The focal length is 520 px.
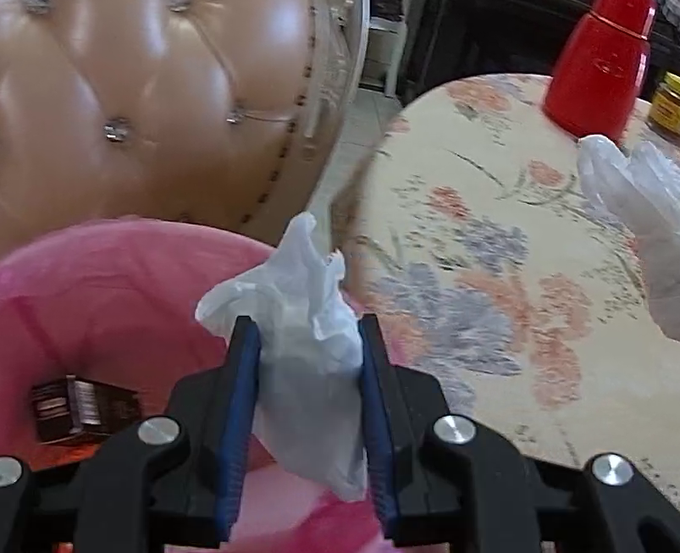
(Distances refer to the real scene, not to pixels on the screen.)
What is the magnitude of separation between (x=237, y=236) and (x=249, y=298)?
0.183m

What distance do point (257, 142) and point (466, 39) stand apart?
2.096 m

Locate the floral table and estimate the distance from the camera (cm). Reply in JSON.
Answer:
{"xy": [548, 292], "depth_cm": 39.6}

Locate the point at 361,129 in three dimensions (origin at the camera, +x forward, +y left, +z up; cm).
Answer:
(223.3, -9.7, 64.0)

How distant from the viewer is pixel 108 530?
0.058 meters

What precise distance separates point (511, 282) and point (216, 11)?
34.1cm

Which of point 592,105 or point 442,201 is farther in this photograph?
point 592,105

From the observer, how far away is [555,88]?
68.7cm

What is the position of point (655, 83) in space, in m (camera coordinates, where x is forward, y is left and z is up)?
(2.374, -1.776, 0.996)

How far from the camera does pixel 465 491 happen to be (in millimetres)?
71

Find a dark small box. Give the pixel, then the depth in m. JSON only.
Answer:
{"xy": [82, 406], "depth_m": 0.289}

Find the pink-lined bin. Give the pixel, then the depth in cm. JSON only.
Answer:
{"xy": [107, 292], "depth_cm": 30.2}

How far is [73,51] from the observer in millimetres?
346

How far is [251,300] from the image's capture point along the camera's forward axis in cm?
11.9

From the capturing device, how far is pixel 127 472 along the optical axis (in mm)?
69

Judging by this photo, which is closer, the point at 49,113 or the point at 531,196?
the point at 49,113

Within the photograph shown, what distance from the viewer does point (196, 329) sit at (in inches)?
13.43

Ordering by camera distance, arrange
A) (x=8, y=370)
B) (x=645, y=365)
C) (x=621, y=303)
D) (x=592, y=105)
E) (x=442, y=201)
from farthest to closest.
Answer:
(x=592, y=105) → (x=442, y=201) → (x=621, y=303) → (x=645, y=365) → (x=8, y=370)

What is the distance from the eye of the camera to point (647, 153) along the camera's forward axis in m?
0.222

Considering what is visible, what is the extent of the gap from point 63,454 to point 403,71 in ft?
8.489

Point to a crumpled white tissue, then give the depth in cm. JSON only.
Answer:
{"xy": [302, 326], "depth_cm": 10.8}
